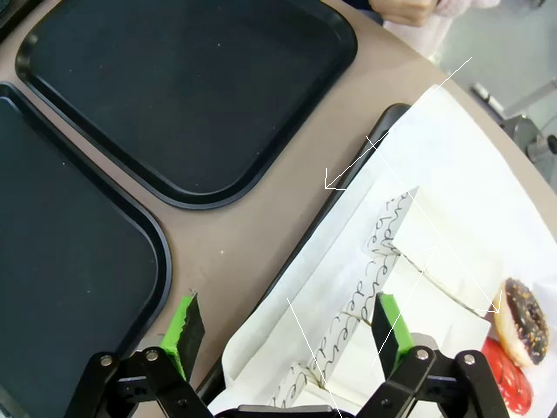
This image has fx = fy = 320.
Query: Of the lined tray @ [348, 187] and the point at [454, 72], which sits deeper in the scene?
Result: point at [454, 72]
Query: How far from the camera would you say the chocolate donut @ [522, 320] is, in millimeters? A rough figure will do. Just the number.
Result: 203
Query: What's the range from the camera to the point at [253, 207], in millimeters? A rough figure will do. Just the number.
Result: 257
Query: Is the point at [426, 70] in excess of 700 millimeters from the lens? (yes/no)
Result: no
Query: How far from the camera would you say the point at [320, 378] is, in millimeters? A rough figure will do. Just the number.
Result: 197
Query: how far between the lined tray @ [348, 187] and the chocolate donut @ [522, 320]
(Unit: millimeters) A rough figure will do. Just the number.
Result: 197
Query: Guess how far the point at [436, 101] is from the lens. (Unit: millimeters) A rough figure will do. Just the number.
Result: 252
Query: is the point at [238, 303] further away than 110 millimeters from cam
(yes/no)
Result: yes
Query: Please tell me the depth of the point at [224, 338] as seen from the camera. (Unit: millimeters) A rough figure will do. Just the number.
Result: 237
